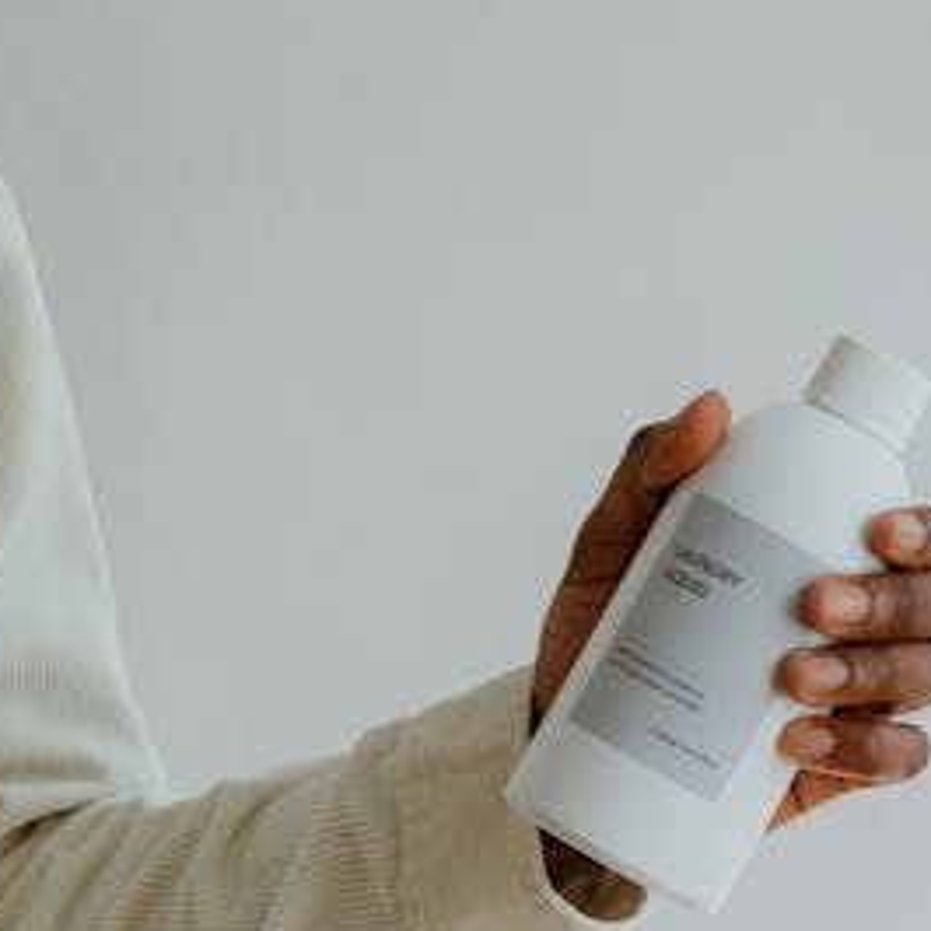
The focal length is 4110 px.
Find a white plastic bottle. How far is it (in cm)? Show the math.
Position in the image: (715, 638)
Edges: (603, 862), (869, 351)
Size in pixels = sqrt((869 - 603)^2 + (862 - 351)^2) = 576 px
True size ≈ 18.8 cm
Distance from the camera = focal length * true size / size in pixels = 4110 * 18.8 / 576 = 134.1 cm
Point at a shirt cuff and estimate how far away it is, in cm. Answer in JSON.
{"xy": [481, 841], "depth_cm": 140.7}
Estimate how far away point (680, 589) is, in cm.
134.2
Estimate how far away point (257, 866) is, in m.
1.457
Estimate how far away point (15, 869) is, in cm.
148.6
